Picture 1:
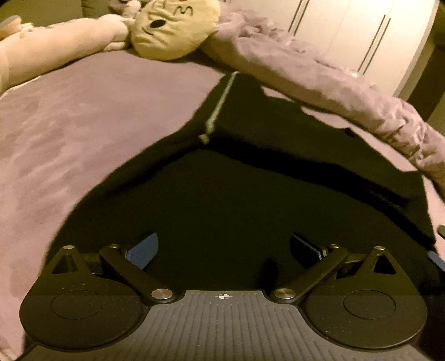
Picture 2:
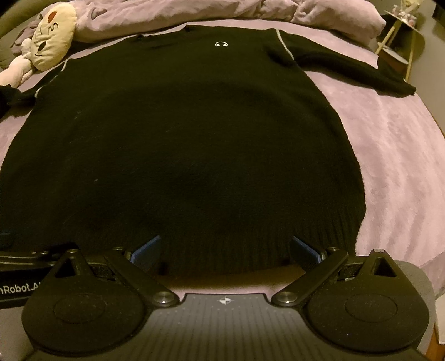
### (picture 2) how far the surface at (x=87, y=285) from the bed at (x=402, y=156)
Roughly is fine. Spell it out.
Three hundred sixty-seven millimetres

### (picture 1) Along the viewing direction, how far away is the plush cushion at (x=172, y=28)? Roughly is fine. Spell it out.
Four hundred eighteen millimetres

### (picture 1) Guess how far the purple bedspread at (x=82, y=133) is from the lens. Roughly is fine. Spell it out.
Two hundred eighteen millimetres

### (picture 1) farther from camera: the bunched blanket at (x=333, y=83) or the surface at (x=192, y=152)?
The bunched blanket at (x=333, y=83)

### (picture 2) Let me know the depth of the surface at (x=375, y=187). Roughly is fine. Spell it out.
Two hundred two millimetres

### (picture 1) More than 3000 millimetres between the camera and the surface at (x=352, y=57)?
No

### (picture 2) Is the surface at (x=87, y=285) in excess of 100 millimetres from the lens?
No

